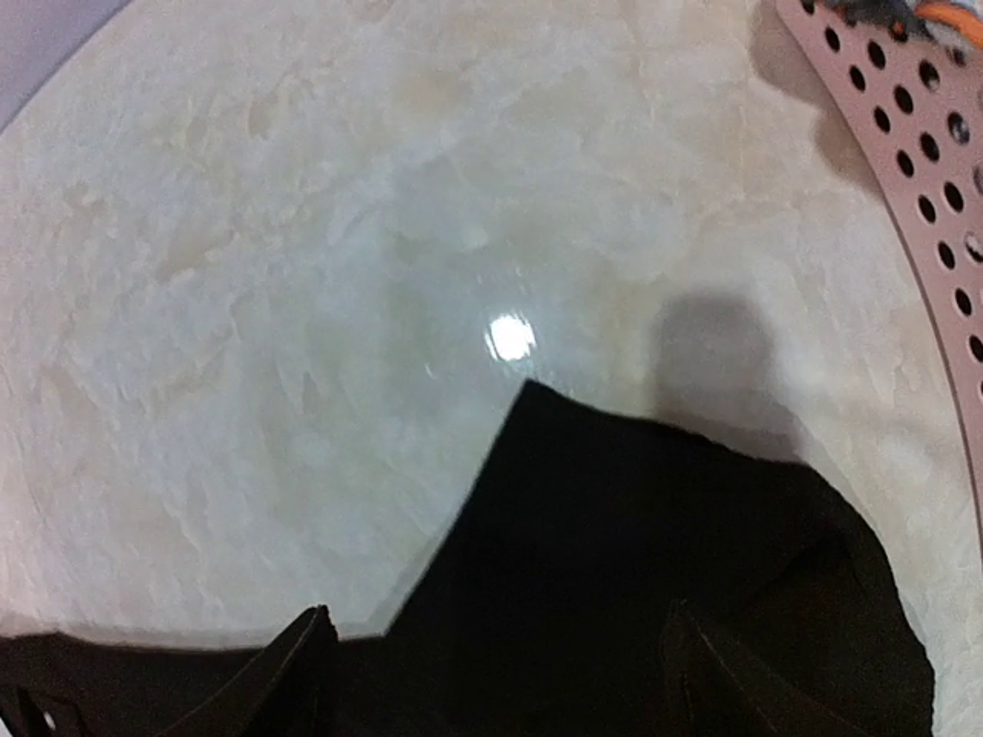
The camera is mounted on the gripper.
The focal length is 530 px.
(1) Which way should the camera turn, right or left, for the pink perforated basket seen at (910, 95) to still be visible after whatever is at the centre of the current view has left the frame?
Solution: right
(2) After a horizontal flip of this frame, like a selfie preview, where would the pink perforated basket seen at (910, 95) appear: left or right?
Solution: left
